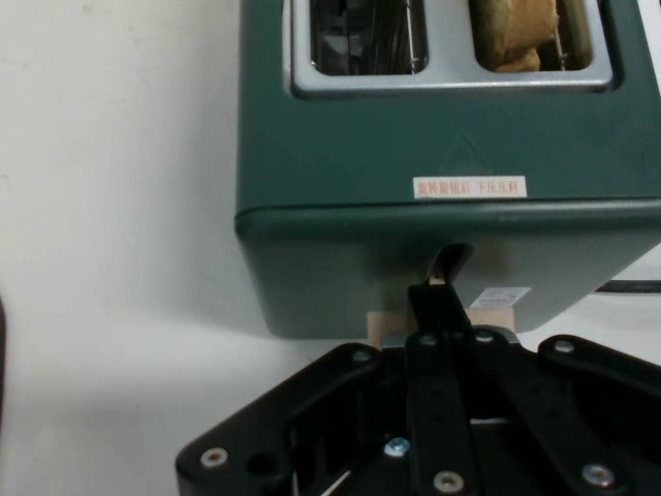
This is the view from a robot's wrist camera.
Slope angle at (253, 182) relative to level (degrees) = 17
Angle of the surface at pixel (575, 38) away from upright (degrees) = 13
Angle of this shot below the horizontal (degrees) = 70
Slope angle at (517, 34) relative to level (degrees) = 72
